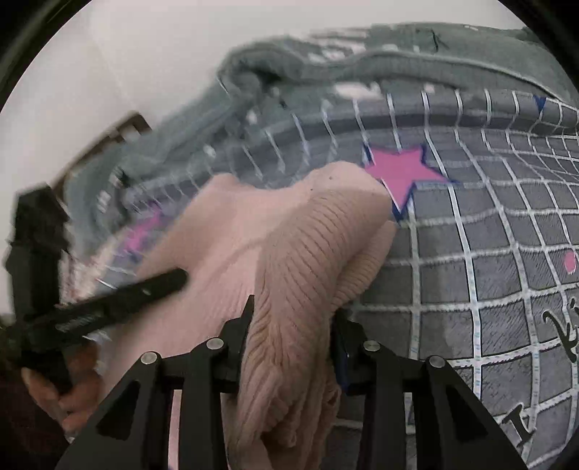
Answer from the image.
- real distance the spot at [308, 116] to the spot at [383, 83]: 0.114 metres
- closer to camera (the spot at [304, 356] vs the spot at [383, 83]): The spot at [304, 356]
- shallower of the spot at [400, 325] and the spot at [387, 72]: The spot at [400, 325]
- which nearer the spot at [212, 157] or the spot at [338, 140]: The spot at [338, 140]
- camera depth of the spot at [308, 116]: 0.258 metres
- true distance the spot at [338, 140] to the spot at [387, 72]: 0.125 metres
